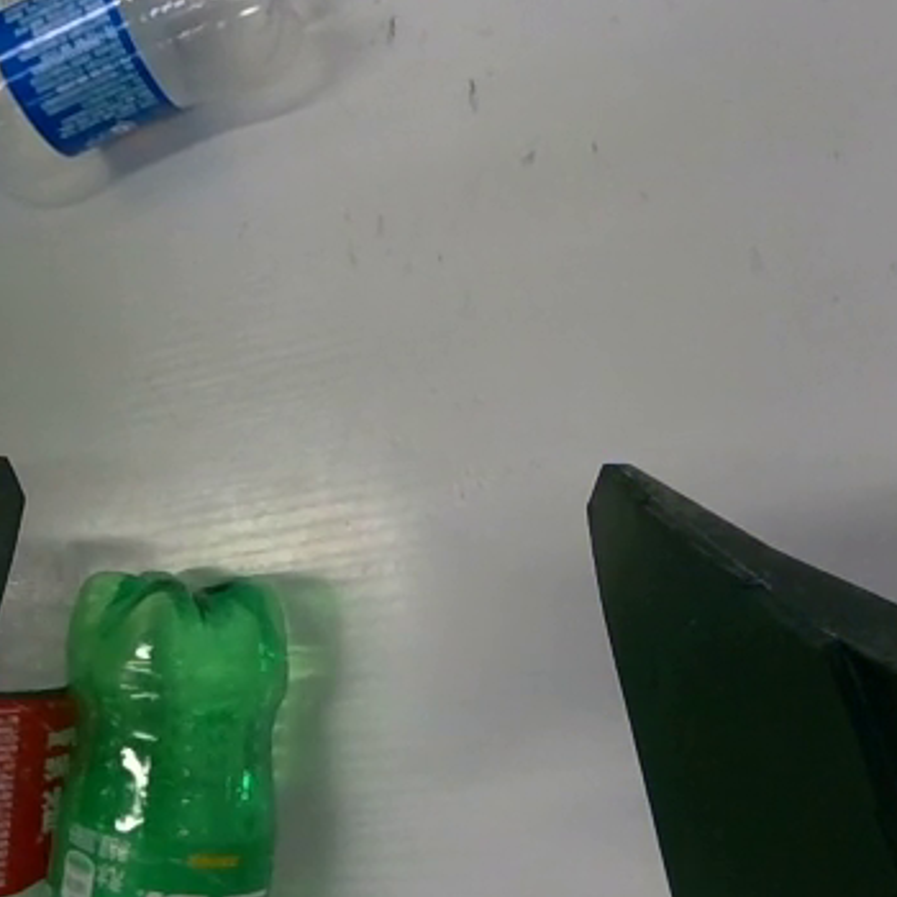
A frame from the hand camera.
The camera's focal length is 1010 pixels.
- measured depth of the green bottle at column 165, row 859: 9.7 inches
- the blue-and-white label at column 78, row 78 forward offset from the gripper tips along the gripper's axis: 6.9 inches
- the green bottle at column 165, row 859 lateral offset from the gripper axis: left by 1.4 inches
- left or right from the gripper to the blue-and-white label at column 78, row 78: left
